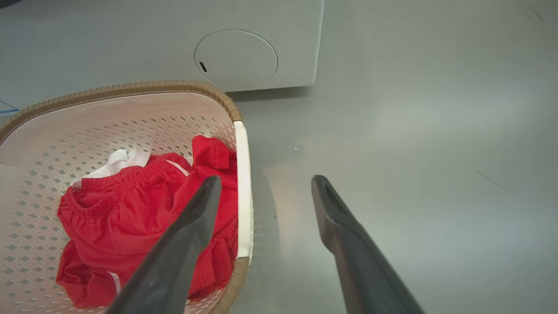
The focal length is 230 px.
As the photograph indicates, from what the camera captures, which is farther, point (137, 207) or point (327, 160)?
point (327, 160)

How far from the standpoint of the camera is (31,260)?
243 millimetres

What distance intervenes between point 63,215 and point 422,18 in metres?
0.645

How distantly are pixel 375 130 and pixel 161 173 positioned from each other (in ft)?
0.990

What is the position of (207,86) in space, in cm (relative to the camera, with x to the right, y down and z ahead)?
(-6.8, -6.6, 22.6)

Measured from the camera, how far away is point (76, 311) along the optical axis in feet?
0.740

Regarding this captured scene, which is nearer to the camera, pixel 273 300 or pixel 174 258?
pixel 174 258

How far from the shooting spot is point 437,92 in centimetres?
36.9

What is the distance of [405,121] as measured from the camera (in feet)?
1.163

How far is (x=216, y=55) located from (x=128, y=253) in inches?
10.68

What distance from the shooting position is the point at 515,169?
0.308m

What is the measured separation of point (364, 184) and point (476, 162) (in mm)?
157

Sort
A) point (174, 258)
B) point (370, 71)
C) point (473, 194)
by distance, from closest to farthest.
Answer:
point (174, 258)
point (473, 194)
point (370, 71)

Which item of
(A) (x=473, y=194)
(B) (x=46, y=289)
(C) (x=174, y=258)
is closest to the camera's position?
(C) (x=174, y=258)

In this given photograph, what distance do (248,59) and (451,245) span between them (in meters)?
0.354

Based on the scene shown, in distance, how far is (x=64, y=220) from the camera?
27.8cm

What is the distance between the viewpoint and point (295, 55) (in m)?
0.323

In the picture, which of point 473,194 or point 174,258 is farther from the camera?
point 473,194

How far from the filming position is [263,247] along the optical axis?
0.981 feet

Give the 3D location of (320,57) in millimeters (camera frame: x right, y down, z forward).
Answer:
(71, -171, 419)

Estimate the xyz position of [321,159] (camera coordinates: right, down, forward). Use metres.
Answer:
(0.061, 0.003, 0.342)

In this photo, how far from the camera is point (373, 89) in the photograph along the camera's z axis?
15.08 inches

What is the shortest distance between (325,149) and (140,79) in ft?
0.950
